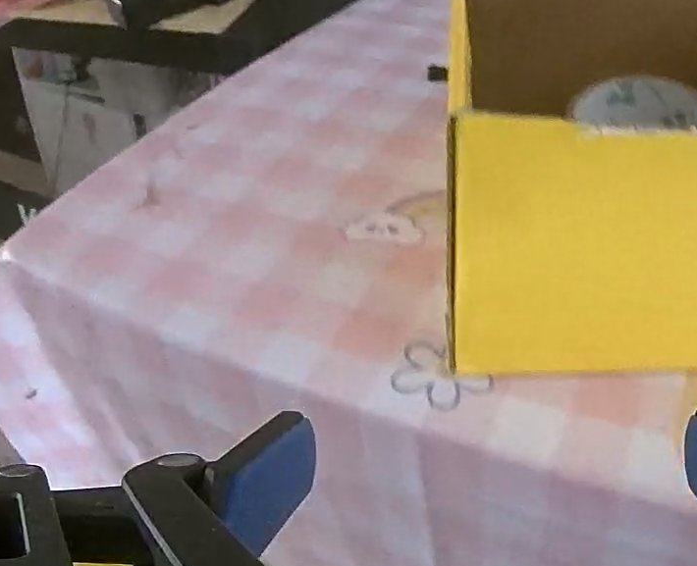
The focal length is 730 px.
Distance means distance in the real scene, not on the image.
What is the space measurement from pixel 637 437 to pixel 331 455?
5.03 inches

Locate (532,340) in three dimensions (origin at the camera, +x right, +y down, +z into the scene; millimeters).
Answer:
(69, 22, 271)

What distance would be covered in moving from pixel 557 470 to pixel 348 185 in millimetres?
209

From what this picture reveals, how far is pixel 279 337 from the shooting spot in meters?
0.317

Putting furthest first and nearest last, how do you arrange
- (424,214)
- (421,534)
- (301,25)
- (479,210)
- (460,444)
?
(301,25) → (424,214) → (421,534) → (460,444) → (479,210)

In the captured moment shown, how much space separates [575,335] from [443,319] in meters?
0.066

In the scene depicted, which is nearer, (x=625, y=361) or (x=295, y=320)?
(x=625, y=361)

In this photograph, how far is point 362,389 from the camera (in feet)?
0.949

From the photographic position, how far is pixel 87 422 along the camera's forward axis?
1.506 ft

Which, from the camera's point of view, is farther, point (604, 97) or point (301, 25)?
point (301, 25)

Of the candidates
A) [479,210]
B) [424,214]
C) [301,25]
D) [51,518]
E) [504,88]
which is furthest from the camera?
[301,25]

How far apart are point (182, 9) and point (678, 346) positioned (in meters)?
0.529

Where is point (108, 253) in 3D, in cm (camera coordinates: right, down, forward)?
(-12.8, -1.4, 37.5)

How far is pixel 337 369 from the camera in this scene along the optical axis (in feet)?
0.984

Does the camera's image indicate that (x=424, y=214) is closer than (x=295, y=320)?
No

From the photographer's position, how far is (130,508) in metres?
0.093

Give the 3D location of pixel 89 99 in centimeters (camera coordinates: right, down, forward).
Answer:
(-47.9, -31.9, 124.7)

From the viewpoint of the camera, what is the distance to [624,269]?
242mm

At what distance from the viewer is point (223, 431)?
34.6cm

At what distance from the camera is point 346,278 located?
343mm

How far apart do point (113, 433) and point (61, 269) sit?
0.121 metres

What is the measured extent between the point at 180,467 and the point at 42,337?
34.6 centimetres

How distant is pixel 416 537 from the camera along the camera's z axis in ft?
1.035
